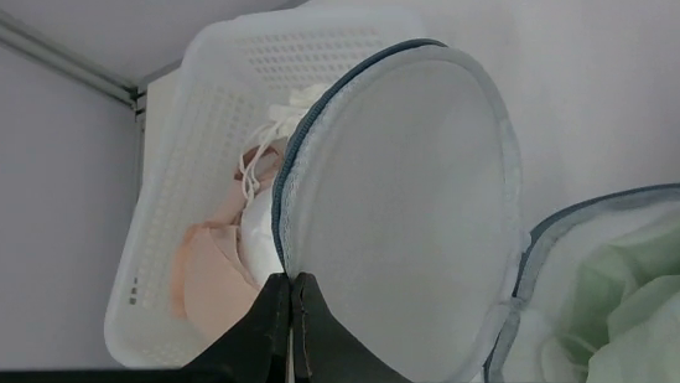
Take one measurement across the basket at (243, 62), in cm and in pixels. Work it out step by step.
Real span ≈ 36.4 cm
Edge pixels: (104, 331), (329, 8)
Span in the image = √((329 - 104)² + (331 - 8)²) = 394 px
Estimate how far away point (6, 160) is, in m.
0.600
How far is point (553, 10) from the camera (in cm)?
40.2
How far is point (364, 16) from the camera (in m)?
0.385
